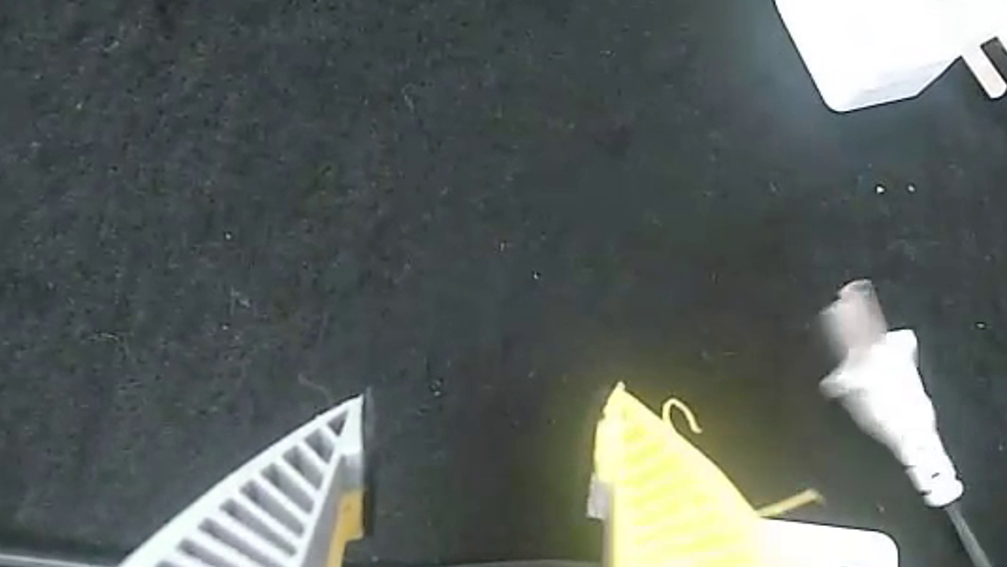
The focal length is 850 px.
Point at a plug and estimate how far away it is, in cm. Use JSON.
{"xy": [887, 388], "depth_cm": 19.9}
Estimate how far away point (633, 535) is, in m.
0.09
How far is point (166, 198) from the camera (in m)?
0.19
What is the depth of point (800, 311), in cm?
20.5
